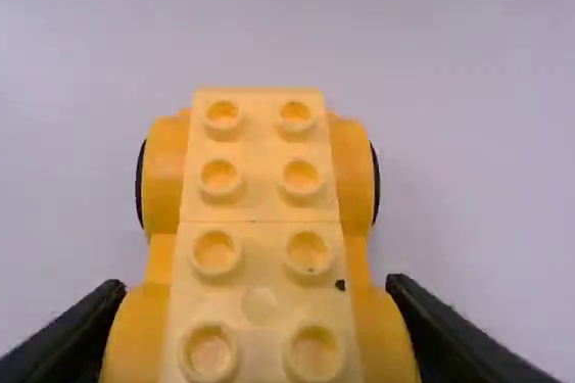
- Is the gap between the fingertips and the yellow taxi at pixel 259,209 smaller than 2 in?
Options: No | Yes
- Yes
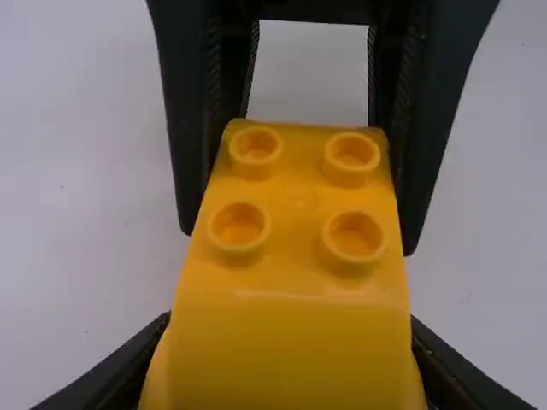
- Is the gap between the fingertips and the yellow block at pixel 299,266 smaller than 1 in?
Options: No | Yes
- No
